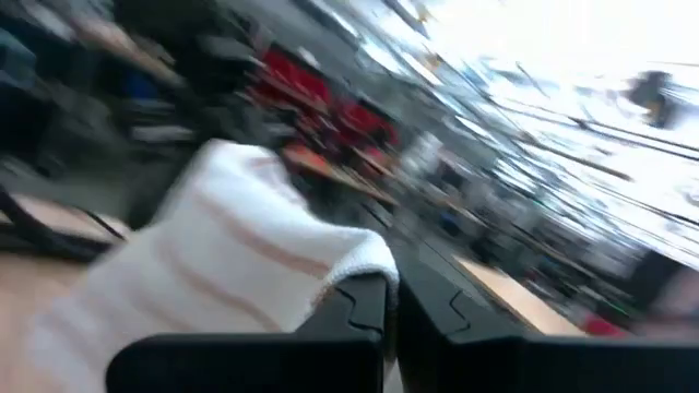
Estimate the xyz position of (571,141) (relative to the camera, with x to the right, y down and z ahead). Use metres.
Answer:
(2.577, -0.656, 4.094)

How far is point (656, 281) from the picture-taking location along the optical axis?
3.002 metres

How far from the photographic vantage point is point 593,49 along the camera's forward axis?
3602mm

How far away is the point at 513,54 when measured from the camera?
424.1 cm

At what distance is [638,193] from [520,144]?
4.329ft

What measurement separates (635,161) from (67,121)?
202.30 inches

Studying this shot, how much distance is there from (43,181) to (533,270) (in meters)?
4.461

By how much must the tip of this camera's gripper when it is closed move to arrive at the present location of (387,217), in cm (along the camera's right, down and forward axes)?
(42.2, 22.7, 416.0)

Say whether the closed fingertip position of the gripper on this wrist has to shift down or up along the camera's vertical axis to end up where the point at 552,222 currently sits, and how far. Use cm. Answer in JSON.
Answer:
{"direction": "down", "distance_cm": 28.3}

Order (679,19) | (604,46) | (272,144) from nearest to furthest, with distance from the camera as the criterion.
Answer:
1. (272,144)
2. (679,19)
3. (604,46)

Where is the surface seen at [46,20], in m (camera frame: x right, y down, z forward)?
(-1.792, -1.042, 2.057)

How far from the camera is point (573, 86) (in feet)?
12.915

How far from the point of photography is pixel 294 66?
162.21 inches

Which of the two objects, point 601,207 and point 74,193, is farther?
point 601,207

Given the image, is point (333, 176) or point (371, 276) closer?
point (371, 276)

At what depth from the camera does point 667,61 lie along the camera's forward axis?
3.230 metres

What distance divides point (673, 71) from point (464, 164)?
2.159 meters

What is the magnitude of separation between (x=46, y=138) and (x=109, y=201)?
1.960 ft

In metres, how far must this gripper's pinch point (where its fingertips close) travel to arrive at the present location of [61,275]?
0.668

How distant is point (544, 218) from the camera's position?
4322 millimetres

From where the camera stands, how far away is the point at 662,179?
354.0 cm

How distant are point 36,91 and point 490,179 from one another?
446.0cm

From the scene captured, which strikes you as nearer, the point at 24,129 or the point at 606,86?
the point at 24,129

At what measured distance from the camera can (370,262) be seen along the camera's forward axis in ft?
0.298

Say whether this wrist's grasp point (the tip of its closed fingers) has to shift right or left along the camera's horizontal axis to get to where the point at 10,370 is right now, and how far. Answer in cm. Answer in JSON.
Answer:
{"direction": "left", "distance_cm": 40.9}

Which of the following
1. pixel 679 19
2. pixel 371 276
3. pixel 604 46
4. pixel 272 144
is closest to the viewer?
pixel 371 276

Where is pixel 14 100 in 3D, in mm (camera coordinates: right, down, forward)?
(-2030, -582, 2111)
